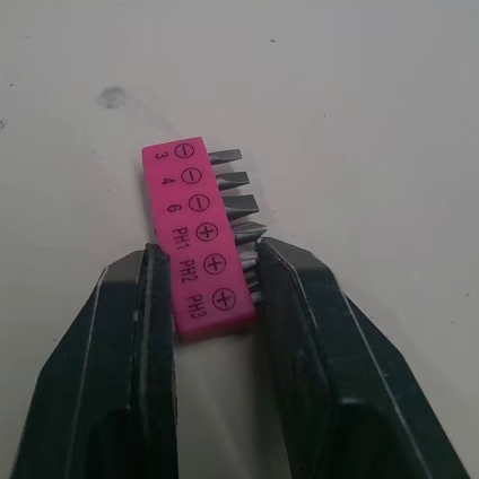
Estimate the actual length of the loose pink bit holder near column 200, row 237.
A: 11 mm
B: 46 mm
C: 22 mm
B
Quick one: is the loose pink bit holder near column 200, row 237 under 30 mm wide?
A: Yes
B: No
A
For this image, determine the depth of the loose pink bit holder near column 200, row 237.
A: 96 mm
B: 194 mm
A
